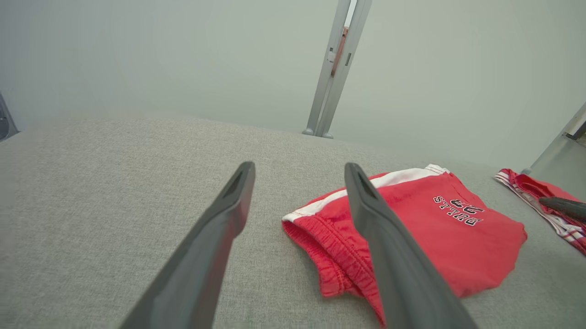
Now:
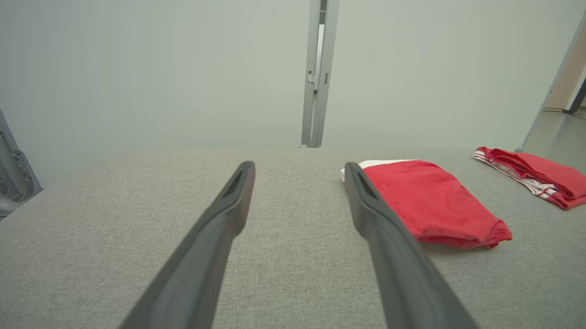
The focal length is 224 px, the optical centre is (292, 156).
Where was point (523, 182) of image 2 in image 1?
[548, 217]
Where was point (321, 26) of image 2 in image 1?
[353, 1]
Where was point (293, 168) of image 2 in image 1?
[301, 162]
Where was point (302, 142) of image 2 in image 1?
[308, 125]
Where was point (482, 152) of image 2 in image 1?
[506, 175]
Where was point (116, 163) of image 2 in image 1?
[91, 122]
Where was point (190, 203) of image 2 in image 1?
[172, 190]
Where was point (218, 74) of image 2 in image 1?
[227, 33]
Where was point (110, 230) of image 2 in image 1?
[65, 214]
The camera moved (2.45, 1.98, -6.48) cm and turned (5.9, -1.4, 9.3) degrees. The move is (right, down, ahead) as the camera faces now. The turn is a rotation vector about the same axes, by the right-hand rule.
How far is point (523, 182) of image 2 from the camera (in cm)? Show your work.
Same point in image 1: (548, 217)
Lens distortion: too large to triangulate
Depth by eye ≈ 40.9 cm
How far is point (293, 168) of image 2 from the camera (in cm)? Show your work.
Same point in image 1: (301, 162)
Lens distortion: small
Corrected for the turn = (301, 162) rotated by (-5.9, 1.4, -9.3) degrees = (309, 183)
Shift in x = 309 − 293 = 16 px
Pixels from centre = 309 − 292 = 17 px
Depth = (focal length × move right − pixels from centre × move ahead) ÷ shift = (224 × 2.45 − 17 × (-6.48)) ÷ 16 = (548.8 − (-110.16)) ÷ 16 = 658.96 ÷ 16 = 41.2 cm
